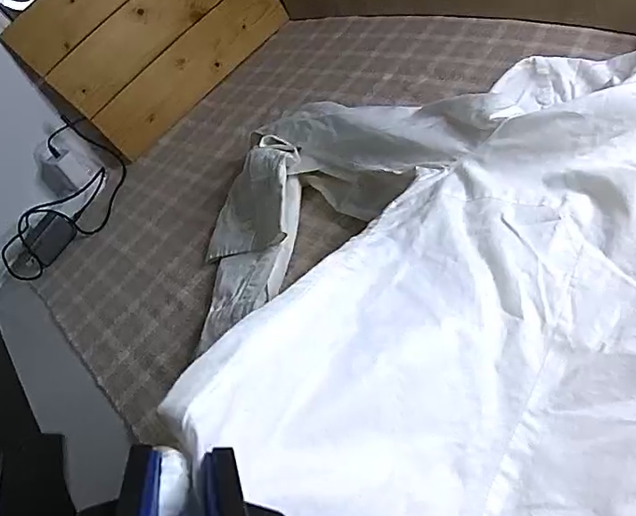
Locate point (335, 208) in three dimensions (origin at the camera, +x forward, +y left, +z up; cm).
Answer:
(42.9, -1.4, 3.8)

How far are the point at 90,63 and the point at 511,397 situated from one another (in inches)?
25.61

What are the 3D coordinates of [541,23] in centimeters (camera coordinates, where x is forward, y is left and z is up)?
(48.6, -23.6, 23.5)

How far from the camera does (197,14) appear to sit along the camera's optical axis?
0.71 metres

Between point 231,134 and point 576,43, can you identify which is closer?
point 576,43

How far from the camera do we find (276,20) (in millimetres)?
780

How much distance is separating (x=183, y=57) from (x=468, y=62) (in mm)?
407

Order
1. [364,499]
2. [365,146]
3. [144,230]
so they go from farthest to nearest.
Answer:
[144,230] → [365,146] → [364,499]

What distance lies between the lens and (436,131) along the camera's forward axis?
38.0 cm

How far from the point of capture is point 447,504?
0.18 meters

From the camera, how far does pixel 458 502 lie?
0.18 m

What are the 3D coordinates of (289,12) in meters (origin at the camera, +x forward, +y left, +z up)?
(0.776, 0.024, 0.374)

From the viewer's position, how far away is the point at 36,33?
59.1 centimetres

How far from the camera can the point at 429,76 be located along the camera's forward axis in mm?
504

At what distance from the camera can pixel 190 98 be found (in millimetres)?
743

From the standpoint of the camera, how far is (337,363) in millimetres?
204

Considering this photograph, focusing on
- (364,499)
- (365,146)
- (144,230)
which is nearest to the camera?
(364,499)

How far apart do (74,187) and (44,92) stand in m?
0.14

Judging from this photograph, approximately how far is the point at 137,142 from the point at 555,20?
1.813 feet

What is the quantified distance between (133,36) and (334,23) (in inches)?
10.69

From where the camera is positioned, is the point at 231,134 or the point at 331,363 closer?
the point at 331,363

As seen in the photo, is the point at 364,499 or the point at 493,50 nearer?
the point at 364,499

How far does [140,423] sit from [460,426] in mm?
262
